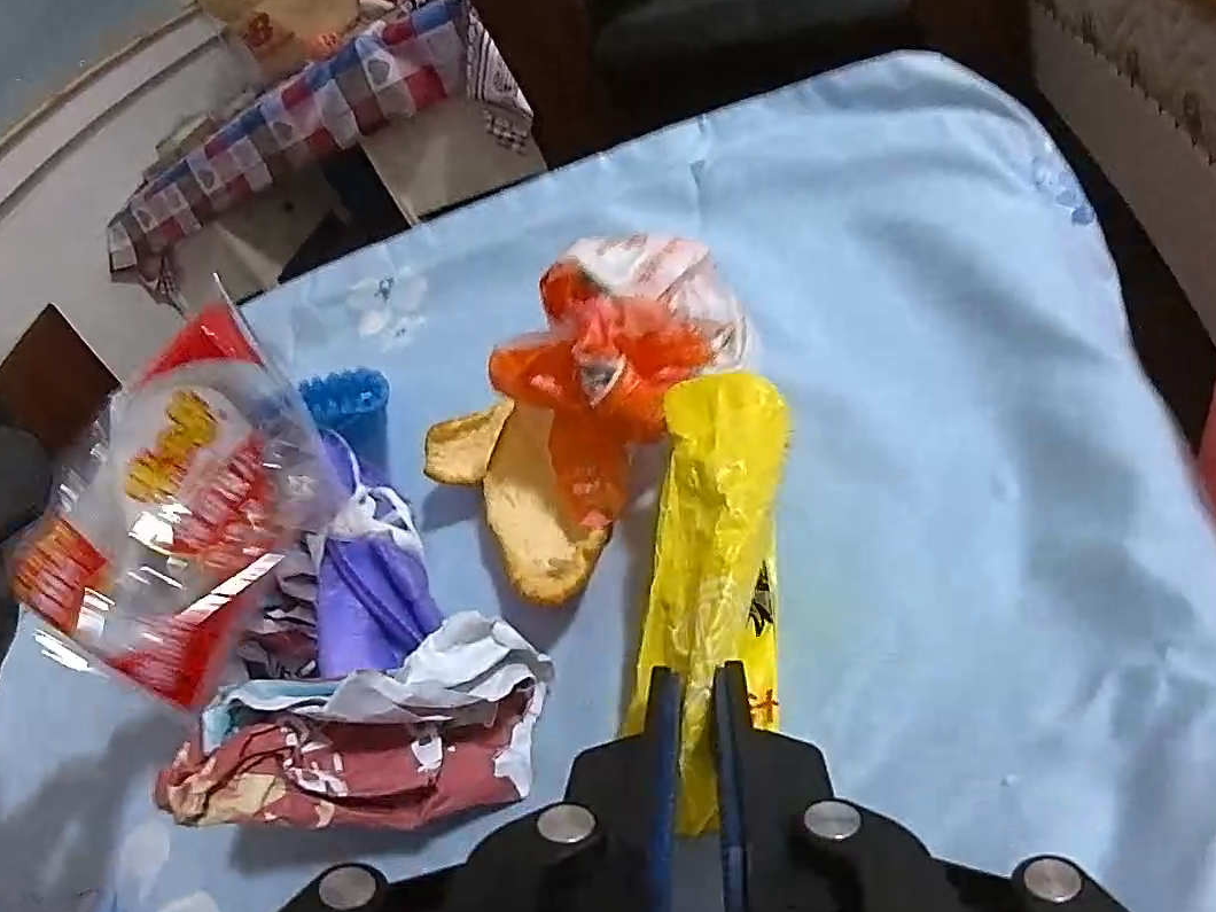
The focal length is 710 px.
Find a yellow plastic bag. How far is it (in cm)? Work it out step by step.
Position in the image: (717, 513)
Edges: (647, 595), (776, 612)
Size in pixels = √((776 - 647)² + (612 - 595)²) = 130 px
Actual size ≈ 2.5 cm
Depth = focal length × actual size / size in pixels = 710 × 2.5 / 130 = 13.7 cm
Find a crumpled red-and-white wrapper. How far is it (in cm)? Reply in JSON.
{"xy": [350, 754], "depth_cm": 12.6}
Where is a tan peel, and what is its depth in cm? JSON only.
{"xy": [534, 524], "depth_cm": 17.4}
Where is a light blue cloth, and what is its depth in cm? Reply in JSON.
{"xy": [935, 329], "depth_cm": 18.6}
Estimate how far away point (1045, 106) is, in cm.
97.8
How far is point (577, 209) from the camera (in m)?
0.27
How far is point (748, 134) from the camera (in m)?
0.26
